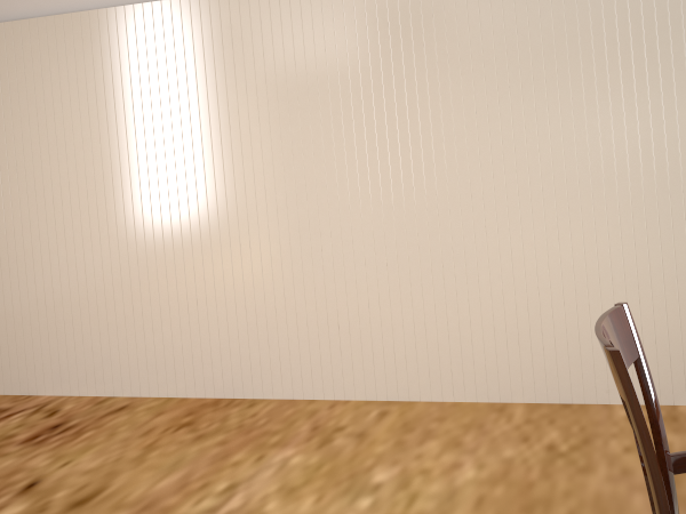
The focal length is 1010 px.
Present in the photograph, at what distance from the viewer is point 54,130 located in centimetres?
504

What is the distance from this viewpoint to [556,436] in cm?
407

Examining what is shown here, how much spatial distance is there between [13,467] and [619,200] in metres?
2.72

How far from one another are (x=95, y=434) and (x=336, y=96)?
6.08 ft

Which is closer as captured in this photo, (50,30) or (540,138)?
(540,138)

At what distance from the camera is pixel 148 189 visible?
16.2 ft

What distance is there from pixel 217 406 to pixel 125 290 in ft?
2.47

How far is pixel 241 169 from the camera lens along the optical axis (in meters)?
4.77

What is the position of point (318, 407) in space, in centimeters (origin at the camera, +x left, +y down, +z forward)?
(12, 68, 471)

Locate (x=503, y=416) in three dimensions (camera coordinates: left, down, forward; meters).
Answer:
(-0.67, 0.66, 4.38)

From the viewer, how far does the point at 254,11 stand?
15.2ft

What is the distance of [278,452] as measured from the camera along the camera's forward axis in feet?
13.5

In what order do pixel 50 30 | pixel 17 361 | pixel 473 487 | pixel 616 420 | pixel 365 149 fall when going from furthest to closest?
pixel 17 361
pixel 50 30
pixel 365 149
pixel 616 420
pixel 473 487

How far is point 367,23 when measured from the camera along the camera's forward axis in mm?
4479

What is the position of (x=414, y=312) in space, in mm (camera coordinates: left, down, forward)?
(-318, 244, 4628)

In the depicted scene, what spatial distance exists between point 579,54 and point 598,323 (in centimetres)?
285

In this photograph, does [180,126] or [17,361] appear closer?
[180,126]

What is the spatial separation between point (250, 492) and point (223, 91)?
1.93m

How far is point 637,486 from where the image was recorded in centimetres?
352

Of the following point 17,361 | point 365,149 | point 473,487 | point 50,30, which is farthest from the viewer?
point 17,361

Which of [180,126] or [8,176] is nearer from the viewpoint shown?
[180,126]

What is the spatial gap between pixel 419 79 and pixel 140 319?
72.4 inches

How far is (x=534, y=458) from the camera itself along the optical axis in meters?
3.85
